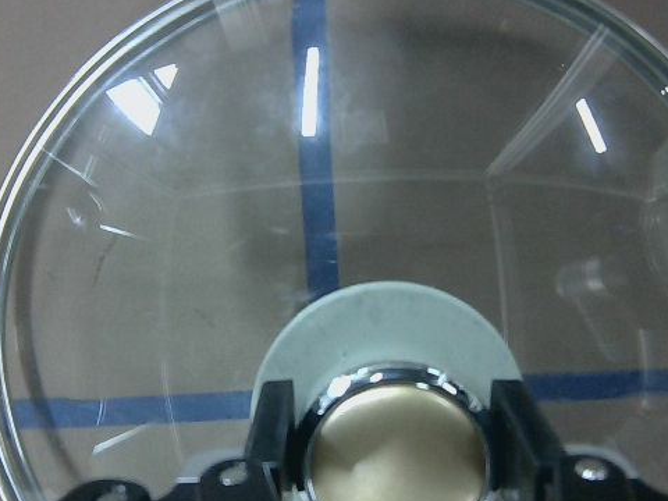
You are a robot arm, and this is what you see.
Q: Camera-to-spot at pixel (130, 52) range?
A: Approx. 197 mm.
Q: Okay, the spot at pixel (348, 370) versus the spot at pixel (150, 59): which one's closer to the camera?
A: The spot at pixel (348, 370).
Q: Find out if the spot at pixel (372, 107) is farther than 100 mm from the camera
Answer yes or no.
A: Yes.
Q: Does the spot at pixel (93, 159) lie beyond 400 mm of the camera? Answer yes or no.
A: No.
